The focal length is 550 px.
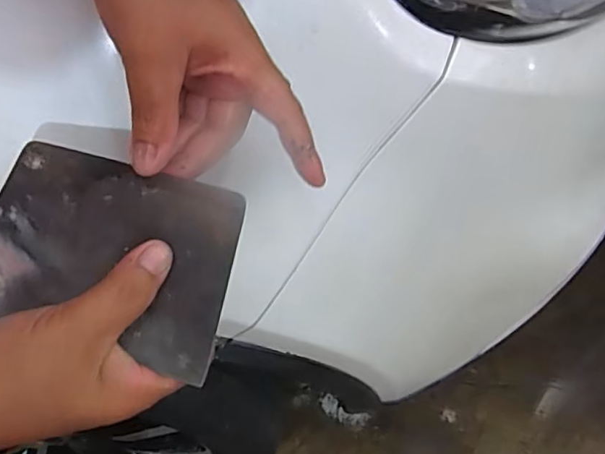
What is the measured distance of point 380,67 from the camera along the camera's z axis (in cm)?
38.7

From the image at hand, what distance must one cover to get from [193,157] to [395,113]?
0.553 ft

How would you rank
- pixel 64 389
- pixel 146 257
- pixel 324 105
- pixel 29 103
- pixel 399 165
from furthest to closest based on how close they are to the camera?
pixel 399 165, pixel 324 105, pixel 29 103, pixel 146 257, pixel 64 389

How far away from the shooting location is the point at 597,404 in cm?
120.4

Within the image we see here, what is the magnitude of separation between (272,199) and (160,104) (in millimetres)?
138

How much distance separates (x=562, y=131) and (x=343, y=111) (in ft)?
0.737

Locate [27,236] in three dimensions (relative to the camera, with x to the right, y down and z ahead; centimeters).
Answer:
(-14.5, 0.5, 28.8)

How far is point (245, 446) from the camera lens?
2.310ft

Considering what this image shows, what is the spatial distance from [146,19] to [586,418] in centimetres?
125.8

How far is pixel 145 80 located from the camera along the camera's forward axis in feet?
0.862

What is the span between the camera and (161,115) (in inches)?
10.59

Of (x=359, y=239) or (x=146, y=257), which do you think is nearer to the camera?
(x=146, y=257)

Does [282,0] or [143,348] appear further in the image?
[282,0]

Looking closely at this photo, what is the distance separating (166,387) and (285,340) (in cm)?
20.5

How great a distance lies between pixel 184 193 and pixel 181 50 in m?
0.071

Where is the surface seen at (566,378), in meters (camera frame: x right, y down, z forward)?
(0.574, 0.329, 1.215)

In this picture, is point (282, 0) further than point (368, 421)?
No

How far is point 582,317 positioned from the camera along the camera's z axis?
4.118 ft

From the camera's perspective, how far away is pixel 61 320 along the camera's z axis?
0.242 m

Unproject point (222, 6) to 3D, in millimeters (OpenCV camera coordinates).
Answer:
(-38, -107, 267)

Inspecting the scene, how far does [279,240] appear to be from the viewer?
40.6 centimetres

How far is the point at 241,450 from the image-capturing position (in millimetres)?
716

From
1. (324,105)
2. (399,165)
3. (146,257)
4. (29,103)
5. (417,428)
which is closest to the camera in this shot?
(146,257)
